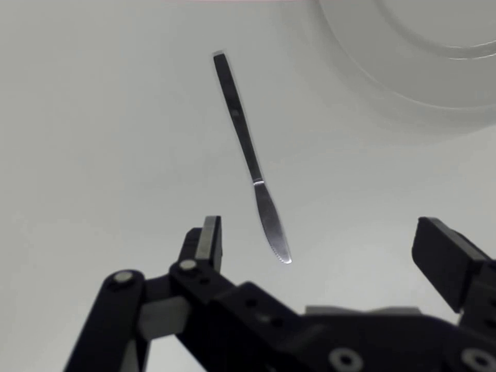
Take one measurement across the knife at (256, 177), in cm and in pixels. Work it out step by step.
Actual size ≈ 20.3 cm
Endpoints: (217, 53), (283, 262)
Apparent size = √((283 − 217)² + (262 − 53)²) = 219 px
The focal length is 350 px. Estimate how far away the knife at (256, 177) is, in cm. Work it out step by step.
Distance = focal length × actual size / apparent size = 350 × 20.3 / 219 = 32.4 cm
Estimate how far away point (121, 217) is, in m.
0.334
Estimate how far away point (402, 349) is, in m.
0.077
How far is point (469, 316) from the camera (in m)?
0.086
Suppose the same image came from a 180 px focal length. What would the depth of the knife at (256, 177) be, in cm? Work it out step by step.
Distance = focal length × actual size / apparent size = 180 × 20.3 / 219 = 16.7 cm
